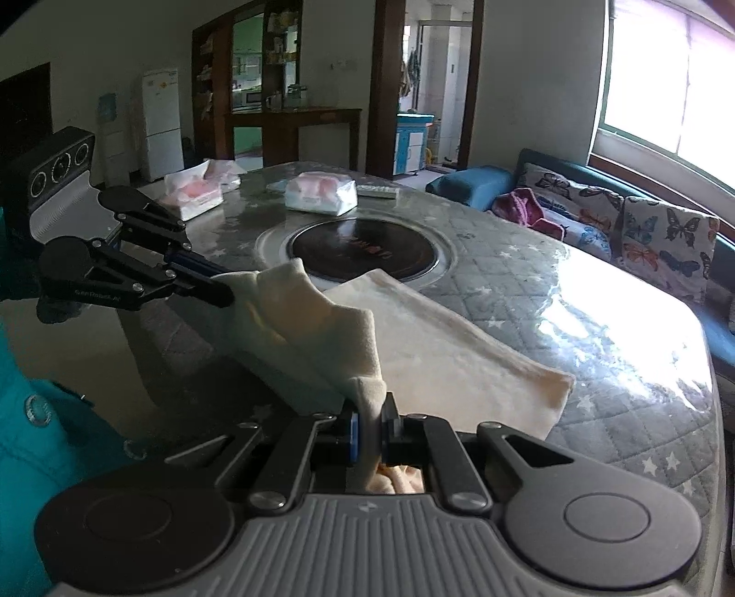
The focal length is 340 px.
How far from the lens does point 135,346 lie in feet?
1.091

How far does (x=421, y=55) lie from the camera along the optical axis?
330.4cm

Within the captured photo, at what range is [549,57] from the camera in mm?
1395

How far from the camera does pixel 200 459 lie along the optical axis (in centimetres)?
7.3

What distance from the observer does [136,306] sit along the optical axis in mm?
194

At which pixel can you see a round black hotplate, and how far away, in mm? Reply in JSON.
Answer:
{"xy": [363, 250], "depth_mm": 542}

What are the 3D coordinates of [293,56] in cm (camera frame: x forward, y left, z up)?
(265.4, 72.7, 261.9)

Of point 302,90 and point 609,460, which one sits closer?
point 609,460

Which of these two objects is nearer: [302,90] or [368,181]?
[368,181]

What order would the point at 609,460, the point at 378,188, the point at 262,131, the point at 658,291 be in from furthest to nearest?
the point at 262,131 > the point at 378,188 > the point at 658,291 > the point at 609,460

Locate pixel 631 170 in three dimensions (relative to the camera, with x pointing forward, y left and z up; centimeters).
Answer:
(160.3, -175.6, 97.2)

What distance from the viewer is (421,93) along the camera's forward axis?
3.731 m

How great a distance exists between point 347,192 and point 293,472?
0.637 metres

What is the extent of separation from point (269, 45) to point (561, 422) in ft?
12.994

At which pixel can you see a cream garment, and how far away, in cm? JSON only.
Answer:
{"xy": [441, 349], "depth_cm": 35.0}

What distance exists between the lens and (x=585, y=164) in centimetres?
162.0

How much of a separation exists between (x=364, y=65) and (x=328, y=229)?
2406 mm

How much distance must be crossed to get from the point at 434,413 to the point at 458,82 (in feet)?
15.969

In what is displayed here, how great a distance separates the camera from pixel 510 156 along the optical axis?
188.6 centimetres

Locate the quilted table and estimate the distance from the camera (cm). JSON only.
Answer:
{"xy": [597, 294], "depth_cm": 47.5}
